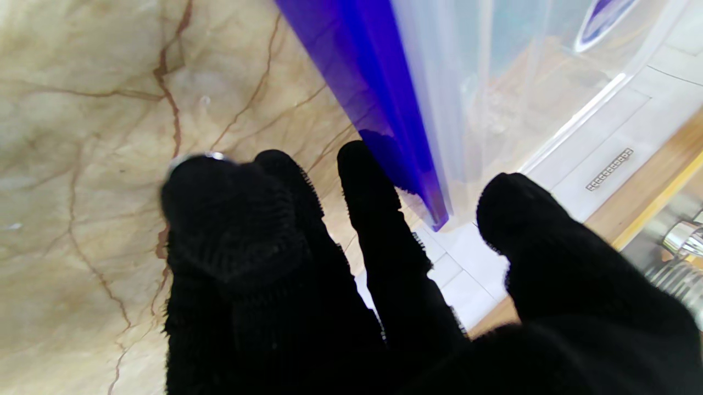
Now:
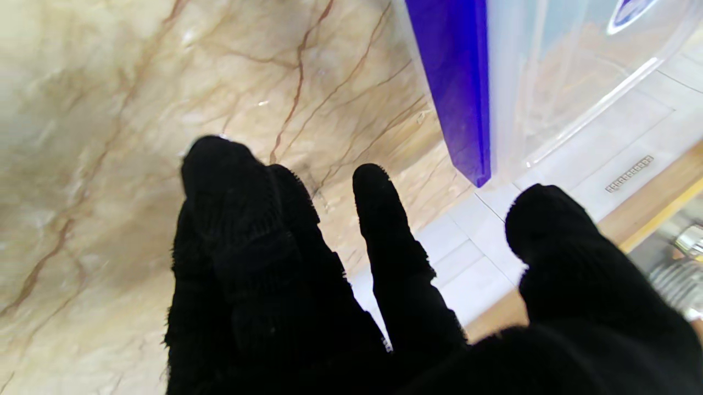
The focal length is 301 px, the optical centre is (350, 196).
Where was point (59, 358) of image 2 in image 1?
out of view
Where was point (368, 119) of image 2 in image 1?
[293, 147]
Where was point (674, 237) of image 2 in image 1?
[662, 236]
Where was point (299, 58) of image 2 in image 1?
[162, 85]
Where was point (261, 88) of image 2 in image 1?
[113, 130]
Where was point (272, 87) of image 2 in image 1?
[132, 127]
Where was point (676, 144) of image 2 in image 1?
[656, 134]
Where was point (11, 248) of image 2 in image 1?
out of view
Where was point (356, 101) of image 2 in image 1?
[270, 129]
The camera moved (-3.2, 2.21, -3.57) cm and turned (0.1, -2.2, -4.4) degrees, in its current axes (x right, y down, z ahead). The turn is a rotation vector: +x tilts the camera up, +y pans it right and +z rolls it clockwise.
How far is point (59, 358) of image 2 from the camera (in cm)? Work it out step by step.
Same point in image 1: out of view, so can't triangulate
Estimated depth ≈ 20.1 cm
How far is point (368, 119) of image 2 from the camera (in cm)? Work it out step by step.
Same point in image 1: (293, 147)
Lens distortion: small
Without the rotation = (293, 147) rotated by (-0.1, 2.2, 4.4) degrees = (309, 144)
Shift in x = 309 - 368 = -59 px
Pixels from centre = 309 - 350 = -41 px
Depth = (focal length × move right - pixels from centre × move ahead) / shift = (301 × (-3.2) - (-41) × (-3.57)) / (-59) = (-963.2 - 146.37) / (-59) = -1109.57 / (-59) = 18.8 cm
